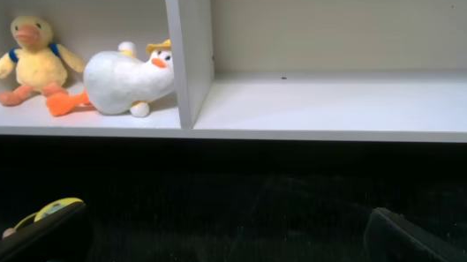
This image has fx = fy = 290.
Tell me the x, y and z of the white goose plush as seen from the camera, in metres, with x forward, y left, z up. (0.327, 0.115, 0.044)
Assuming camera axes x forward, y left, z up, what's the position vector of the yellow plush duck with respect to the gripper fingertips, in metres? (0.296, 0.264, 0.118)
